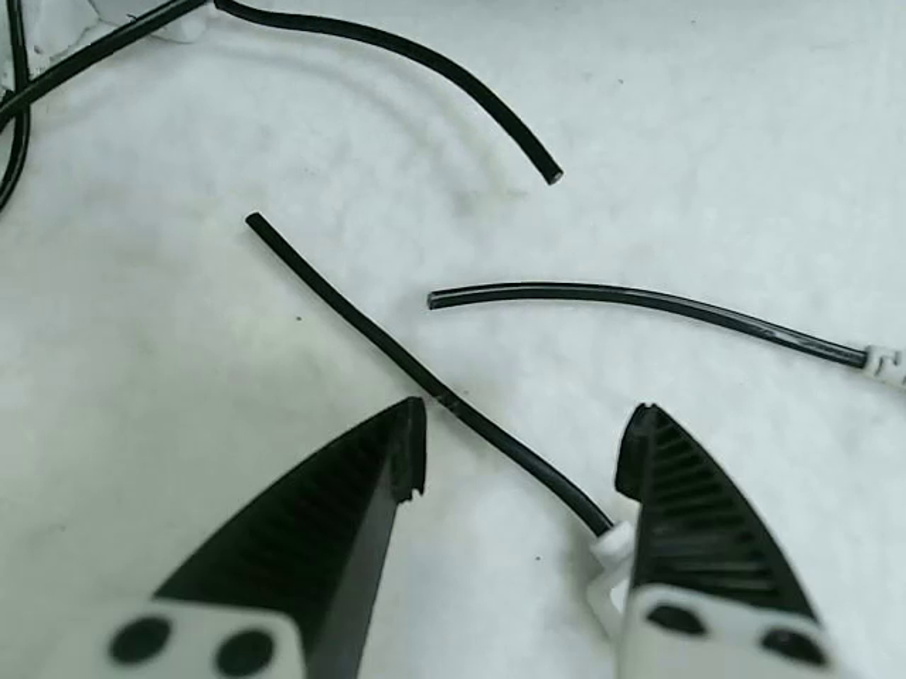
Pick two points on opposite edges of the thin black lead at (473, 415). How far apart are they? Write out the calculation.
Real size ~ 13.6 cm
Edge pixels: (245, 219), (606, 529)
Size in pixels = sqrt((606 - 245)**2 + (529 - 219)**2) = 476 px
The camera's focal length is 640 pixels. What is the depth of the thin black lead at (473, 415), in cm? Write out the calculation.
Distance from the camera = focal length * real size / size in pixels = 640 * 13.6 / 476 = 18.3 cm
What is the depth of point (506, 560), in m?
0.169
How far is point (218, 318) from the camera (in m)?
0.189
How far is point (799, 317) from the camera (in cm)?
19.6
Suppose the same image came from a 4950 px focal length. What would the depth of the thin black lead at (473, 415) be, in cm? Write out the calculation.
Distance from the camera = focal length * real size / size in pixels = 4950 * 13.6 / 476 = 141.4 cm
